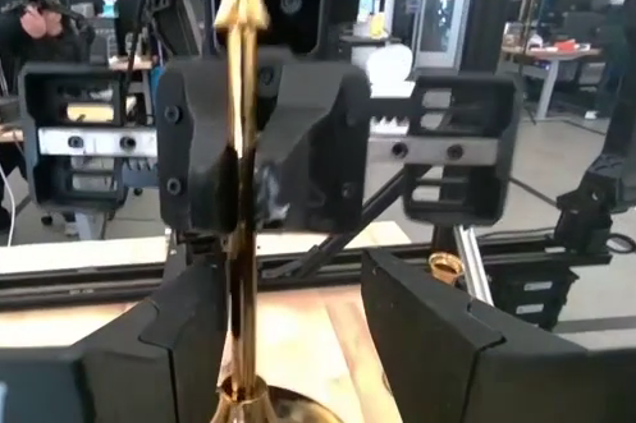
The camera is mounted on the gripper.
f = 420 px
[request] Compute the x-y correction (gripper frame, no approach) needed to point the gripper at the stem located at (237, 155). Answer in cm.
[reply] left: 1.6 centimeters, up: 2.9 centimeters
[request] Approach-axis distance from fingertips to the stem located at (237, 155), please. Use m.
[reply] 0.006 meters
